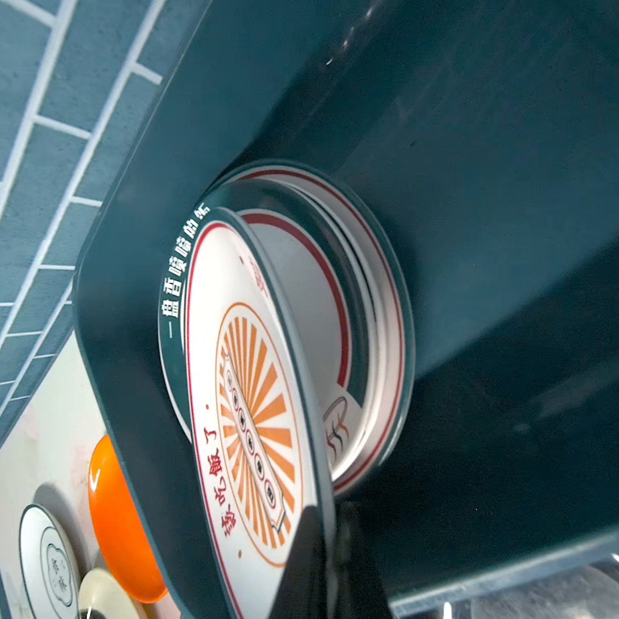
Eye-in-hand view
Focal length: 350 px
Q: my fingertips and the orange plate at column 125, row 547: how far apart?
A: About 37.0 cm.
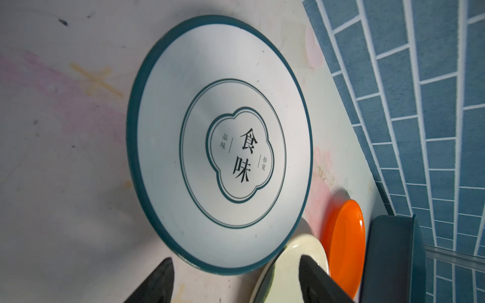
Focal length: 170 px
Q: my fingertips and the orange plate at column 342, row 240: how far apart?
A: About 26.8 cm.
